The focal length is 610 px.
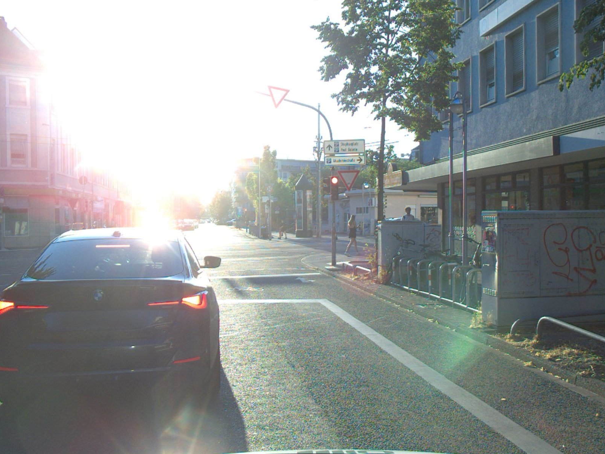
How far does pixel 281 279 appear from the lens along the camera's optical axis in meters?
17.2

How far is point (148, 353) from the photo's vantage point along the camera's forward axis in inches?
178

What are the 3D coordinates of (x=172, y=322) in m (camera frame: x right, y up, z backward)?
(-0.98, -0.69, -4.64)

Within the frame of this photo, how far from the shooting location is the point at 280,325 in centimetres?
936

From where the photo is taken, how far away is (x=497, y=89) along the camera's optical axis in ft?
62.8

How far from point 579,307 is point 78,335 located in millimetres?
7277

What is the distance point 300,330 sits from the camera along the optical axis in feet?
29.2

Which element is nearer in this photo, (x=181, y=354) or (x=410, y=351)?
(x=181, y=354)

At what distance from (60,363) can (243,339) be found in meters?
3.84

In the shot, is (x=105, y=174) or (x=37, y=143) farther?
(x=105, y=174)

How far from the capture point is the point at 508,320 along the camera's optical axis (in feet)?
28.9

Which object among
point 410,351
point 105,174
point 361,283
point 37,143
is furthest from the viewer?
point 105,174

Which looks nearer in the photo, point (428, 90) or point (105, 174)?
point (428, 90)

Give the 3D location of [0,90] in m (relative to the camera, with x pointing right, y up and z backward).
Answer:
(-19.33, 8.34, -39.40)

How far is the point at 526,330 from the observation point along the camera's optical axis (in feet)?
28.5

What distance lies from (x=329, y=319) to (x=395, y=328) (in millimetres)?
1311

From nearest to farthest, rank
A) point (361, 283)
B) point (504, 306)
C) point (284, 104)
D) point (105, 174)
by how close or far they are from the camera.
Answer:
1. point (504, 306)
2. point (361, 283)
3. point (284, 104)
4. point (105, 174)

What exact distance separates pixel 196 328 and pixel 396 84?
12489mm

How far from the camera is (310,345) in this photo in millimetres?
7739

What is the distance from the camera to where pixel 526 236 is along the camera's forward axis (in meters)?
8.81

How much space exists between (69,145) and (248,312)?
40711mm

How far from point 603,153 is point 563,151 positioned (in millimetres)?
977

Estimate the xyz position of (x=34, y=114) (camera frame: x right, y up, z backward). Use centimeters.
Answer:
(-1762, 706, -4043)
